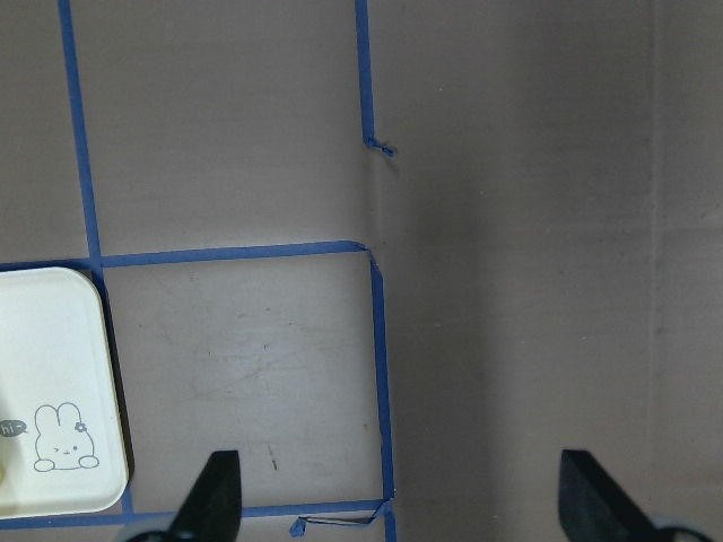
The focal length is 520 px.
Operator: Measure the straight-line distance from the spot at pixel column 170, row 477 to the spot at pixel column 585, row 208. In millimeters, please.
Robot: Roughly 440 mm in a straight line.
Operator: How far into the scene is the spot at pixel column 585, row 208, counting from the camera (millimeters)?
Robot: 447 mm or so.
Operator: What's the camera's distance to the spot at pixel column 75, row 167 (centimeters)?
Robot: Its depth is about 44.0 cm.
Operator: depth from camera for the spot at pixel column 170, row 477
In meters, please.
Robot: Estimated at 0.479 m.
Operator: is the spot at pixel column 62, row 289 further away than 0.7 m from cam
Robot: no
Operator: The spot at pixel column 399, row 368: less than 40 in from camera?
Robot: yes
